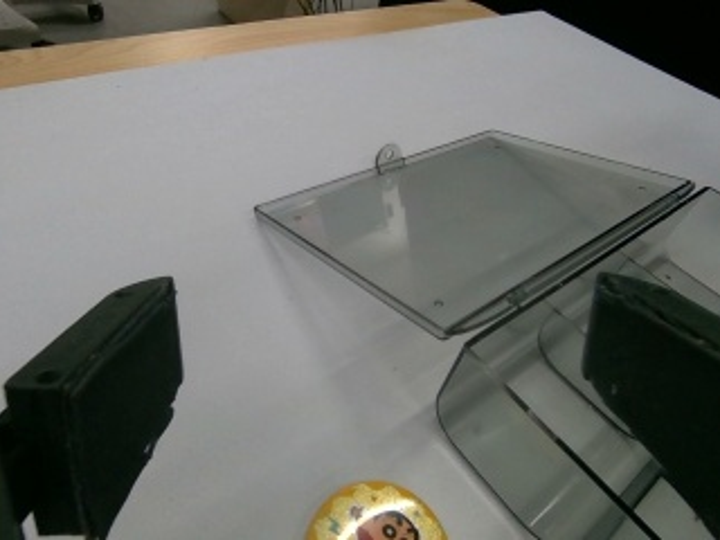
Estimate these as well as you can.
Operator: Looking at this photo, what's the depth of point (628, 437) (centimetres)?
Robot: 19.0 cm
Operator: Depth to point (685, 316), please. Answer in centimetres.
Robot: 7.9 cm
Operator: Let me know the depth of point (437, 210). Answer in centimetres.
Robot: 26.9 cm
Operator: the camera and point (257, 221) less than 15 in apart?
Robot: Yes
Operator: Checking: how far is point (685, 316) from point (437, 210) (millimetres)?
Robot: 194 mm
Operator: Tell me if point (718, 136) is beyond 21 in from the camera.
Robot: No
